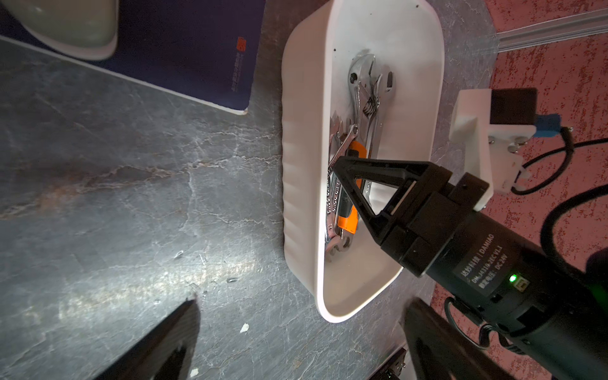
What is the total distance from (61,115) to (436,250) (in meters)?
0.210

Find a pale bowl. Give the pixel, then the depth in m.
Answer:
(72,26), 0.071 m

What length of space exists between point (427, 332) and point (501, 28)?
2.488 feet

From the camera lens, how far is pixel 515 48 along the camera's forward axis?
537mm

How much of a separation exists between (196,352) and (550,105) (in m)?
0.803

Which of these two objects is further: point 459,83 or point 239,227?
point 459,83

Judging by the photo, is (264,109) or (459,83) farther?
(459,83)

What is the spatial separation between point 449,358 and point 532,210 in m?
0.684

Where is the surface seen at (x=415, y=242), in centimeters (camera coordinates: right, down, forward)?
(7.0, 3.1, 13.1)

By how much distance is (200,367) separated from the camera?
0.183m

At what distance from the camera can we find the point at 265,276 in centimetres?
20.9

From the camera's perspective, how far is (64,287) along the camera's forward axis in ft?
0.388

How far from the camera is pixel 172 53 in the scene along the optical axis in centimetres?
11.8

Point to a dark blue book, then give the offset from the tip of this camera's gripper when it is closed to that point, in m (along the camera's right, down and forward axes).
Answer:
(183, 49), offset (-0.067, -0.125, 0.026)

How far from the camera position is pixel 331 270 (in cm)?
24.0

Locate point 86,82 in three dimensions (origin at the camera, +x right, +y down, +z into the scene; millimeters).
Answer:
(-109, -50, 107)

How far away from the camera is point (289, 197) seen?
0.589 feet

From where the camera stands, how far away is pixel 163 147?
134 mm

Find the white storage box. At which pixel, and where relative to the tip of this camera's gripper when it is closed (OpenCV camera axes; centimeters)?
(296, 165), offset (-0.4, -6.7, 6.7)

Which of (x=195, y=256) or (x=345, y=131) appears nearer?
(x=195, y=256)
